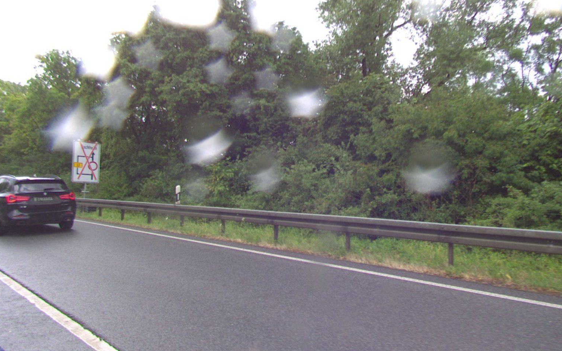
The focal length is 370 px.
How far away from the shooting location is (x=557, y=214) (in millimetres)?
7183

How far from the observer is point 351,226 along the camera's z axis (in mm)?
7090

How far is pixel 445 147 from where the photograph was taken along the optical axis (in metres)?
8.47

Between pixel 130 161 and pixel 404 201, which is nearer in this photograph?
pixel 404 201

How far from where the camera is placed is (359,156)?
11.5 m

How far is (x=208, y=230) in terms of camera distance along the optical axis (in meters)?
10.7

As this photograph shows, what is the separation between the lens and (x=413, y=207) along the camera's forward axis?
29.2ft

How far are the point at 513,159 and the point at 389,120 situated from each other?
4.22 meters

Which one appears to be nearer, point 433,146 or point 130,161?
point 433,146

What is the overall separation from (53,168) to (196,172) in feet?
59.9

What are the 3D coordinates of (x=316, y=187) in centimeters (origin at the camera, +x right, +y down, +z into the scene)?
(99, 32, 1026)

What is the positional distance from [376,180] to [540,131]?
4115 mm

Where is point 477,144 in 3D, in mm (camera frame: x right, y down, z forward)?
(4368, -669, 8055)

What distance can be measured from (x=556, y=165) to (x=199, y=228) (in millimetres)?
10071

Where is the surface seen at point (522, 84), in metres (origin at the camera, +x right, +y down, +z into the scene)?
(13.22, -4.85, 19.76)

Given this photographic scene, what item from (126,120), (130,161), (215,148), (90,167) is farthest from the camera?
(130,161)

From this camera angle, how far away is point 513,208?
263 inches

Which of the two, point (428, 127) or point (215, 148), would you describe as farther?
point (215, 148)

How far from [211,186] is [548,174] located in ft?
33.9

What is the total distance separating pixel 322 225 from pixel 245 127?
1166 centimetres

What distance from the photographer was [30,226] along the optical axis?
9124 millimetres

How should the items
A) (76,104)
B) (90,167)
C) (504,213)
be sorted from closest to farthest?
(504,213), (90,167), (76,104)

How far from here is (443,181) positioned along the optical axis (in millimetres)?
8576
